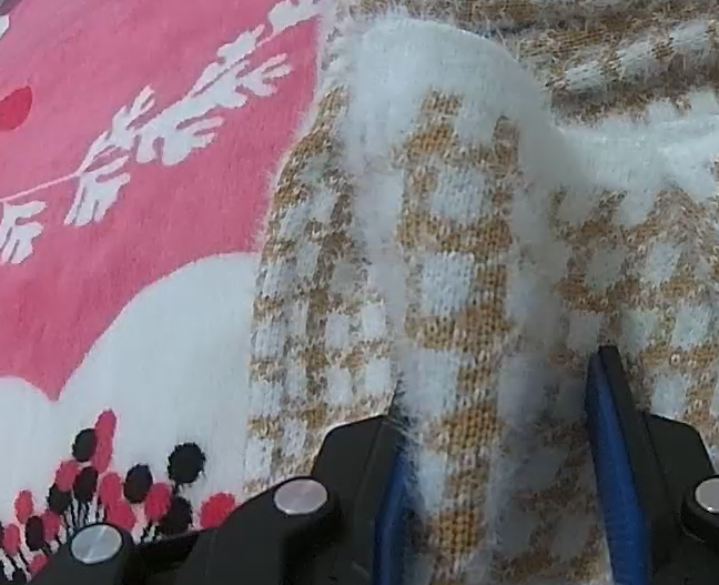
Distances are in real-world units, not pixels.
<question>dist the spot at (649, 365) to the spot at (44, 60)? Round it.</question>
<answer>~37 cm</answer>
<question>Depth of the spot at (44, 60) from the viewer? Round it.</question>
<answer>~36 cm</answer>
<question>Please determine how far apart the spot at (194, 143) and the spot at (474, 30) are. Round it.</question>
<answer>~11 cm</answer>
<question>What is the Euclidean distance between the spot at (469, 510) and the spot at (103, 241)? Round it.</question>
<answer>~18 cm</answer>
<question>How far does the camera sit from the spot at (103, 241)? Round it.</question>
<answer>~23 cm</answer>
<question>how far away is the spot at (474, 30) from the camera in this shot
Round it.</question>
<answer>~16 cm</answer>
